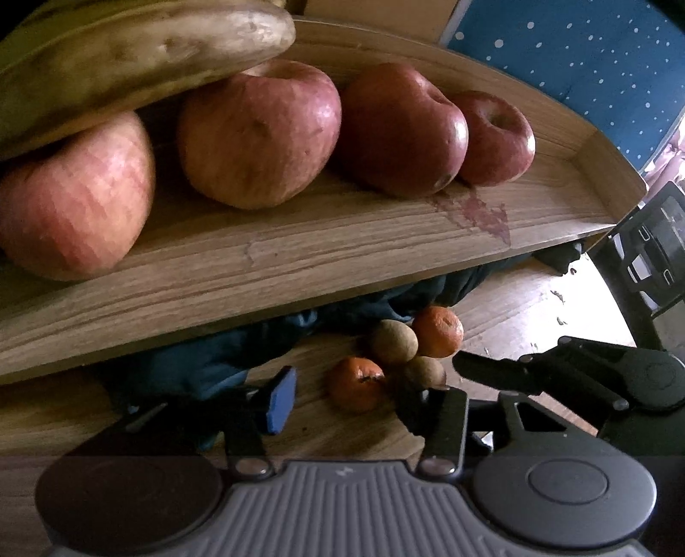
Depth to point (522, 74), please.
Estimated at 186 mm.
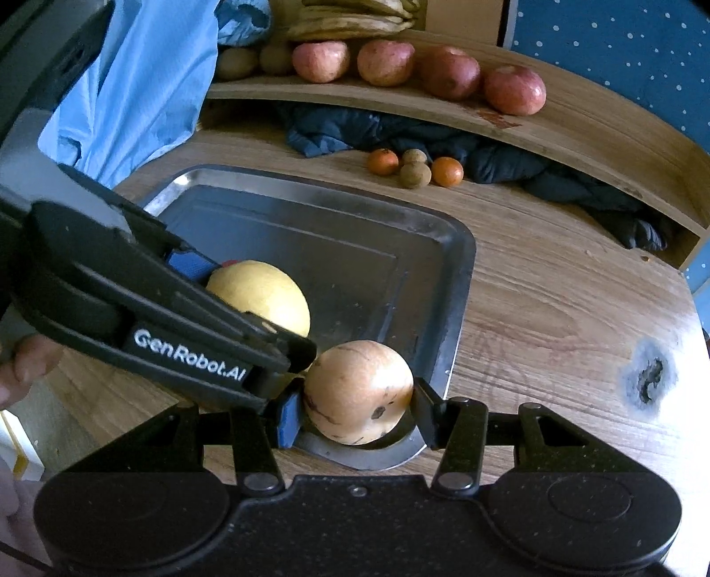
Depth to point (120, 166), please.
Estimated at 306 mm.
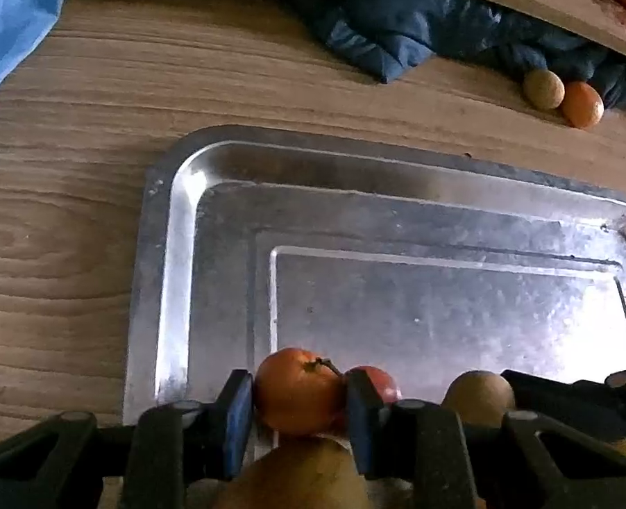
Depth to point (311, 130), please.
Estimated at 253 mm.
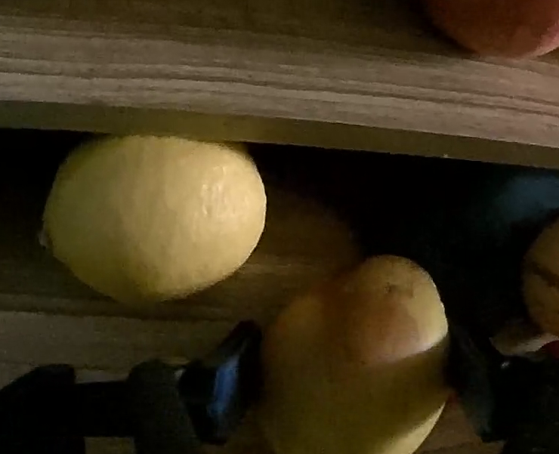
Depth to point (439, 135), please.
Estimated at 144 mm.
